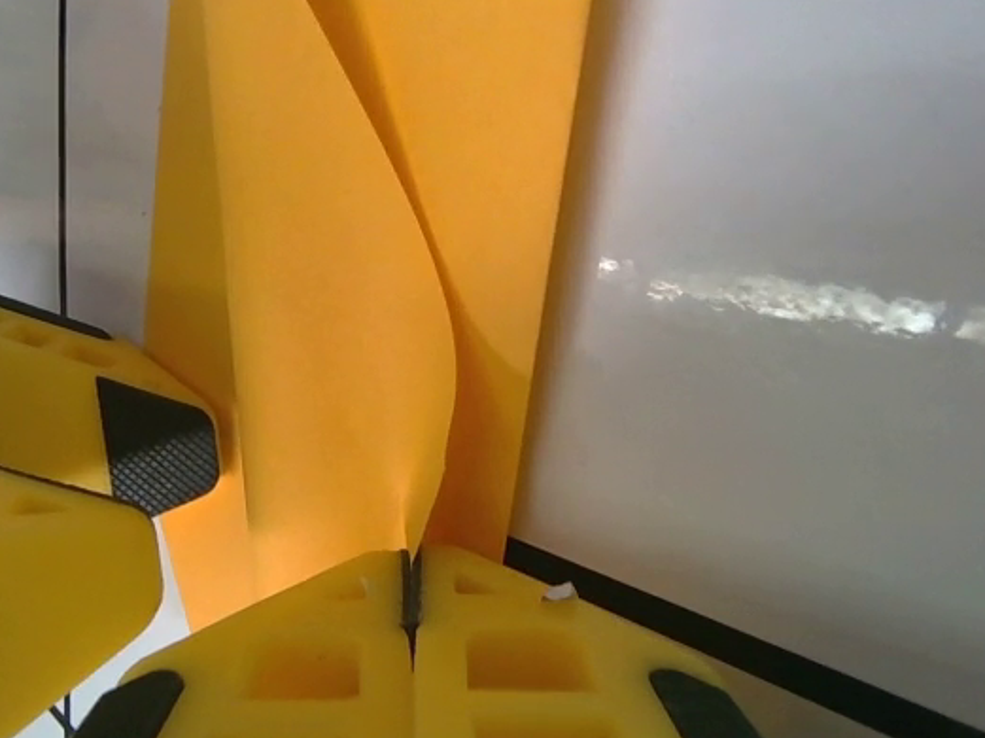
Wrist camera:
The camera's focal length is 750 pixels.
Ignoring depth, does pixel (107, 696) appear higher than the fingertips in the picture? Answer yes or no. No.
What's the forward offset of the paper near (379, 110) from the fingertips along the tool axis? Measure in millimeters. Approx. 33 mm.
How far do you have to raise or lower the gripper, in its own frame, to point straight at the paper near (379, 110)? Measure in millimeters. 53 mm up.
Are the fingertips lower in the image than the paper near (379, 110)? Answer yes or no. Yes.
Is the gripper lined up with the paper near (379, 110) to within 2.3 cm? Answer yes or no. No.
